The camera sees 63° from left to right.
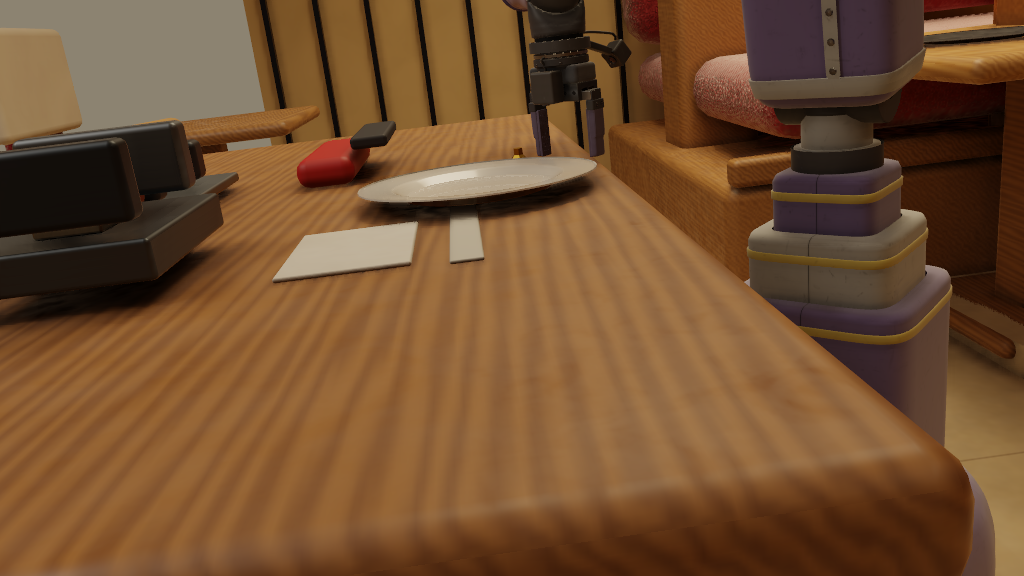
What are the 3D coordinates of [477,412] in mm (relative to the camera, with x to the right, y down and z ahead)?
(-15, 53, 356)

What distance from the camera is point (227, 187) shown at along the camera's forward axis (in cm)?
103.3

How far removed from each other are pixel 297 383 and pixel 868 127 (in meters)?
0.948

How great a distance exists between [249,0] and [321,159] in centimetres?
355.4

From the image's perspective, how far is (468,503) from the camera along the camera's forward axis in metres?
0.287

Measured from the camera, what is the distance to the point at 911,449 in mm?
290

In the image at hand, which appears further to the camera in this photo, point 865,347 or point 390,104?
point 390,104

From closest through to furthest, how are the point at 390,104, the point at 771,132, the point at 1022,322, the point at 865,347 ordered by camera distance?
1. the point at 865,347
2. the point at 1022,322
3. the point at 771,132
4. the point at 390,104

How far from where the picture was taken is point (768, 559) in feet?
0.915

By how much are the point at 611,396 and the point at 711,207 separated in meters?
2.254

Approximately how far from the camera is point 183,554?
280 millimetres

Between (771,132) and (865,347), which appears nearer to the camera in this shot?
(865,347)

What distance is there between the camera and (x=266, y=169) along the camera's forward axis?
1240 millimetres

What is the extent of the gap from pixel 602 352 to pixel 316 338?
0.169 m

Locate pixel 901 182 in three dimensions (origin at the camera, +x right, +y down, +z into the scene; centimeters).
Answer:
(53.7, -14.6, 115.8)

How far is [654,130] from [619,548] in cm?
362.4

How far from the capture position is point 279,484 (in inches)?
12.41

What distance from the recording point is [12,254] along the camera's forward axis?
1.849ft

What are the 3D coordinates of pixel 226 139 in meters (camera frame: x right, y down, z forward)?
(-0.742, -0.386, 2.181)

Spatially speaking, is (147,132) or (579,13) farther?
(579,13)

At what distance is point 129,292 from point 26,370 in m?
0.153

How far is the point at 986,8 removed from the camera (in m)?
4.406

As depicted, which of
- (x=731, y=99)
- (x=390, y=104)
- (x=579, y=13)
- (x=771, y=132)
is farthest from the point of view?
(x=390, y=104)
